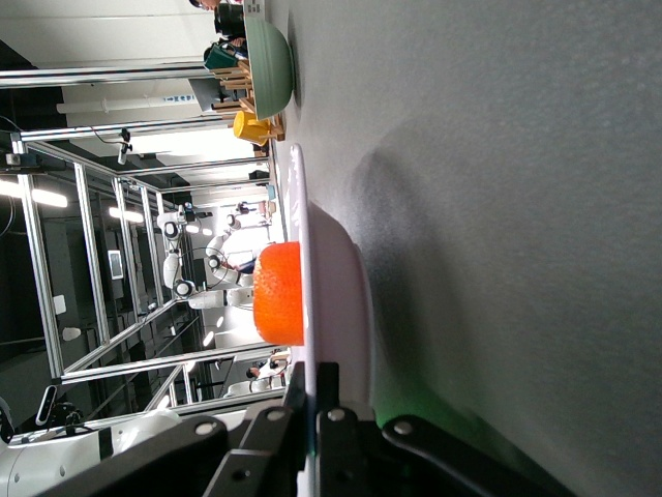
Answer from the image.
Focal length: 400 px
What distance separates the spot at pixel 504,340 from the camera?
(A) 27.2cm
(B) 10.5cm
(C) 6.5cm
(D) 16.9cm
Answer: (B)
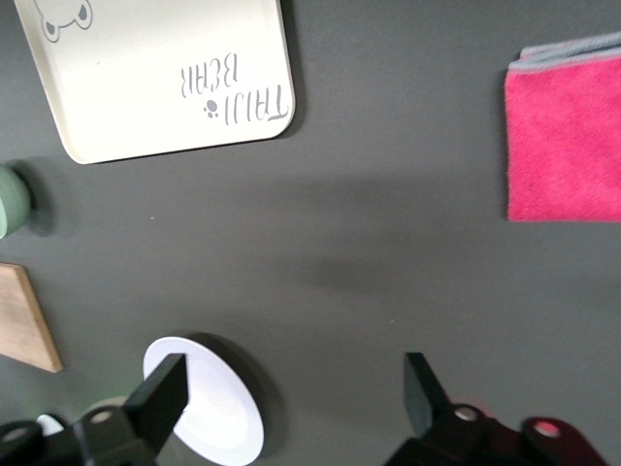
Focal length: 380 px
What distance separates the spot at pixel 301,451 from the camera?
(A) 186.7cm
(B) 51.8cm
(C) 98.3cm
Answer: (B)
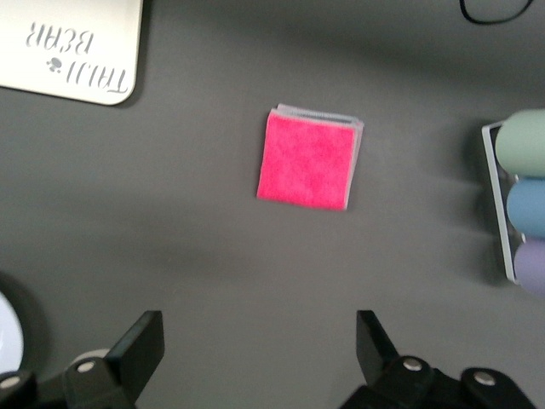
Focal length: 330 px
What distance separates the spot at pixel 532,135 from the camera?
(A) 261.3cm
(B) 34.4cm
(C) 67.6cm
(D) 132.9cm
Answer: (B)
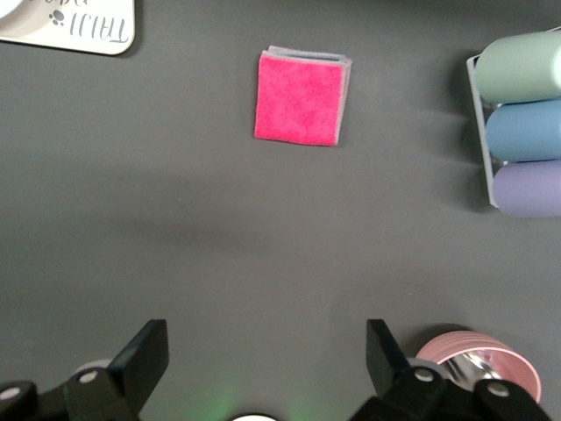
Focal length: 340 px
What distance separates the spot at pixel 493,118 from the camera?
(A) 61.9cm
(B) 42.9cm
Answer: (B)
